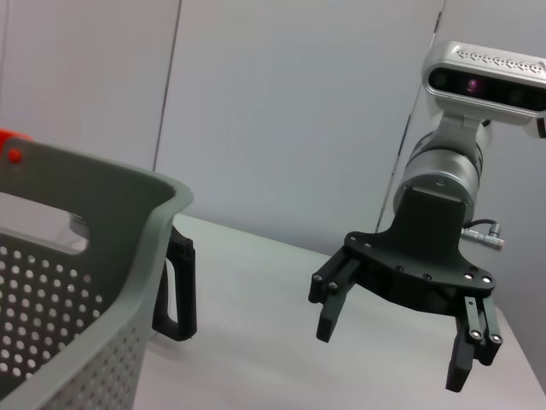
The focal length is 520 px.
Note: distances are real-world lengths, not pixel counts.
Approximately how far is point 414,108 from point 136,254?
0.641m

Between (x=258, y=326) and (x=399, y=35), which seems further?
(x=399, y=35)

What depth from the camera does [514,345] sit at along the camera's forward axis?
2.181ft

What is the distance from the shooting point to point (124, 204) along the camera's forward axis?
30.6 cm

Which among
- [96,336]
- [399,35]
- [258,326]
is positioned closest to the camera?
[96,336]

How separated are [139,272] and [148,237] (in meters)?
0.016

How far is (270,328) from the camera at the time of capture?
563 millimetres

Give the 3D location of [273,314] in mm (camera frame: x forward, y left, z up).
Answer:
(594, -7, -121)

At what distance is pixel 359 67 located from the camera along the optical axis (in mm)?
780

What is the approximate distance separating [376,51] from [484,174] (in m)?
0.245

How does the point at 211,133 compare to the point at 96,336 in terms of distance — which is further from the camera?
the point at 211,133

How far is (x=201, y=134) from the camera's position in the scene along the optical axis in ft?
2.778

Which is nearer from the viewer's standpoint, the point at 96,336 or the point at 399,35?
the point at 96,336

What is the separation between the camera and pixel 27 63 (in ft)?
2.738

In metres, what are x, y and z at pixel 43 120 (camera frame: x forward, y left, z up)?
(0.858, 0.367, 0.145)

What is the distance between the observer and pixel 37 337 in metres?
0.340

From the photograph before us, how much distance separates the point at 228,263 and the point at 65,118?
0.380m

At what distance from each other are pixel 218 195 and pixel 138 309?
0.651 m

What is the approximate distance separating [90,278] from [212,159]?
1.789ft

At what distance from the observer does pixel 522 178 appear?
77.9 cm

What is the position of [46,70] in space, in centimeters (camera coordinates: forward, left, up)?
(83.2, 35.0, 21.9)

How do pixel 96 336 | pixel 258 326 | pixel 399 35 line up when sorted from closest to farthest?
pixel 96 336 < pixel 258 326 < pixel 399 35

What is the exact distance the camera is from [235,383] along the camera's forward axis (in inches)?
17.87
